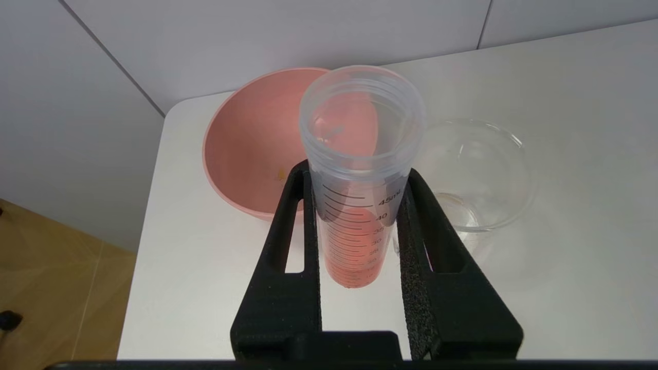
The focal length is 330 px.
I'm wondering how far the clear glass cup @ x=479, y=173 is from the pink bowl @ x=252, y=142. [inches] 8.7 inches
